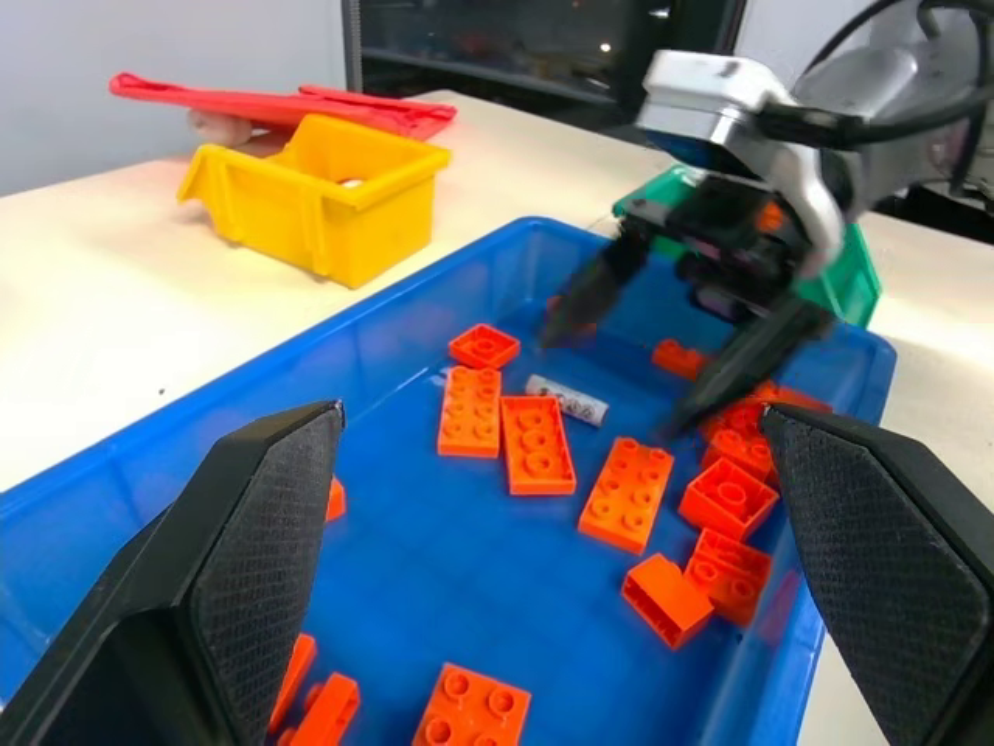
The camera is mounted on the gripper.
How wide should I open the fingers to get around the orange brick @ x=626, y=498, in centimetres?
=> Around 3.0cm, I'd say.
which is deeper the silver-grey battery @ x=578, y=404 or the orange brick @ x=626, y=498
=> Probably the silver-grey battery.
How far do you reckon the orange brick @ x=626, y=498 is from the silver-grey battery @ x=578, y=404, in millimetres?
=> Approximately 63mm.
